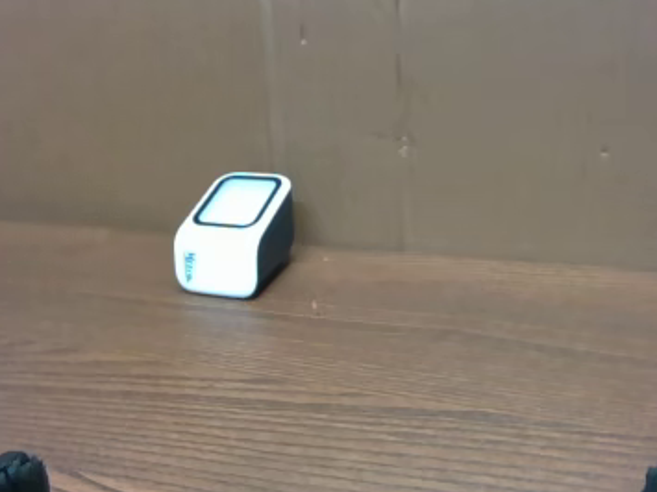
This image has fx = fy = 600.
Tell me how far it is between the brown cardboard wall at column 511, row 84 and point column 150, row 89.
approximately 0.408 m
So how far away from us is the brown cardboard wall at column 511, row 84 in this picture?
approximately 0.558 m
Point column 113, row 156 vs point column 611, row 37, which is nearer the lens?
point column 611, row 37
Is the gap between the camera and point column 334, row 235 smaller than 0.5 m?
no
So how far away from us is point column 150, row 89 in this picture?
approximately 0.711 m
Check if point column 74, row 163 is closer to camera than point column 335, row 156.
no
